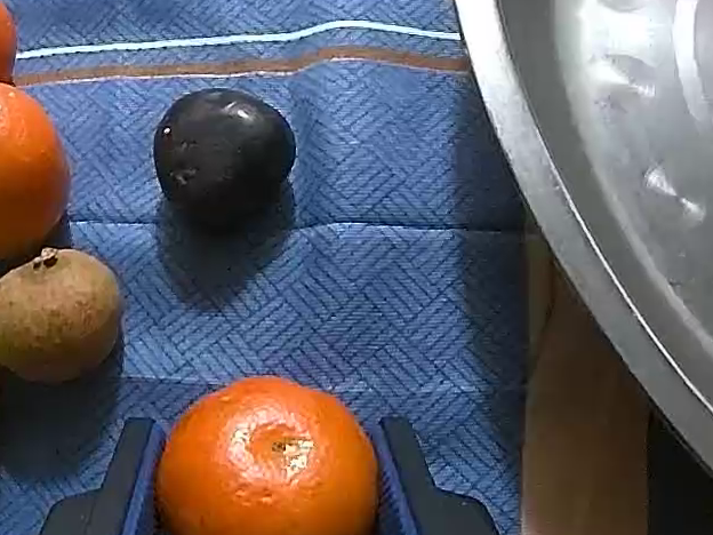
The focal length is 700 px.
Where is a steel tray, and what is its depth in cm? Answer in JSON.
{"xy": [504, 23], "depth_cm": 11.1}
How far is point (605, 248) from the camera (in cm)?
11.7
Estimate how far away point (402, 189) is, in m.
0.134
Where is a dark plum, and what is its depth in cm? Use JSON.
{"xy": [224, 157], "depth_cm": 12.4}
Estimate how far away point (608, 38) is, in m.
0.140
